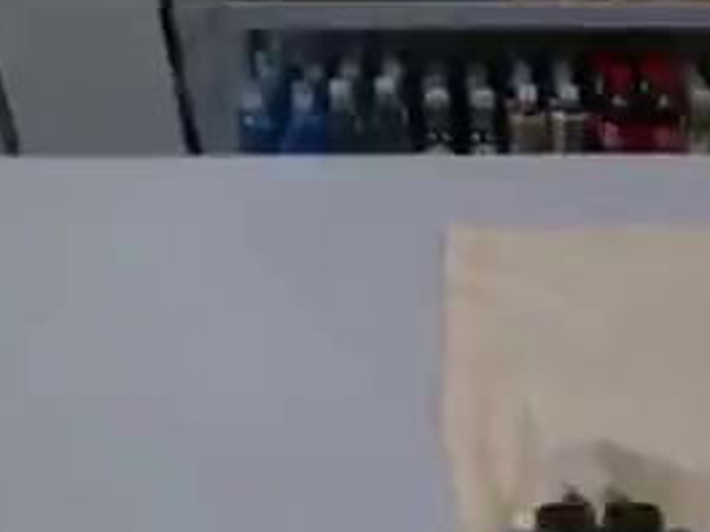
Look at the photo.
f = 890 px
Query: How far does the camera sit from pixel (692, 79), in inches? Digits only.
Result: 55.6
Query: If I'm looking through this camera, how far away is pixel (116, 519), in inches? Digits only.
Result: 15.3
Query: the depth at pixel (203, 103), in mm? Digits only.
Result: 1424
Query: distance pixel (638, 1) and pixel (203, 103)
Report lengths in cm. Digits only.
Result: 67.9
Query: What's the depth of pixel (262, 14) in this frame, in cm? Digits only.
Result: 137.9
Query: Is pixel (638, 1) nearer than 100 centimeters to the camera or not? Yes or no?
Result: no
